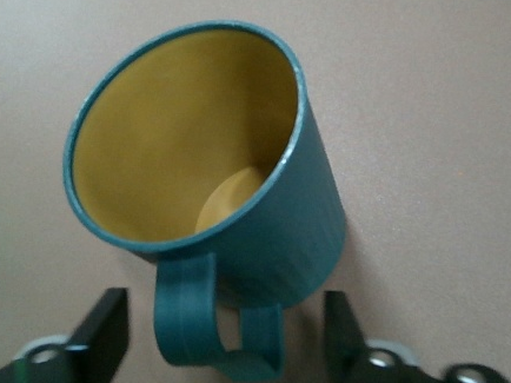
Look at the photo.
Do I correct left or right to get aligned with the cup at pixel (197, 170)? Left
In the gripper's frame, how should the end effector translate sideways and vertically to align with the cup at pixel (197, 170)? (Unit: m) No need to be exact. 0.02 m left, 0.05 m up
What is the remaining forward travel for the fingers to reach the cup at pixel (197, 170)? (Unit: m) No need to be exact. Around 0.06 m
